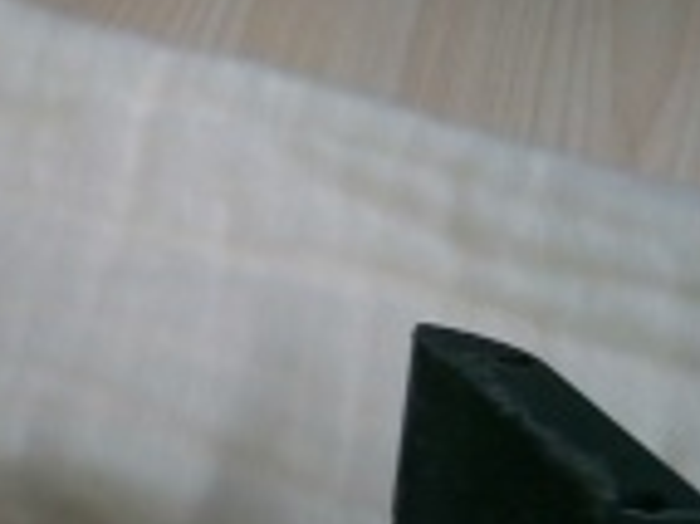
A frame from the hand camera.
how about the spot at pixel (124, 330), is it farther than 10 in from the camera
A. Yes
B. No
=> B.
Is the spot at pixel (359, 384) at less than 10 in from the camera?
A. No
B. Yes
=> B.
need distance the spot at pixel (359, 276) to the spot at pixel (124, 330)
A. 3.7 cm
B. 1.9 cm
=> A.
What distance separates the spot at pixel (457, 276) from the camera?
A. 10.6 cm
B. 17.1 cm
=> B.
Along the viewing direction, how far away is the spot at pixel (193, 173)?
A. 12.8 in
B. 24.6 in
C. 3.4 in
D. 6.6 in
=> D.
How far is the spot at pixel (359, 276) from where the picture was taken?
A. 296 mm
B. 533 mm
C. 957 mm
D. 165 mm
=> D.
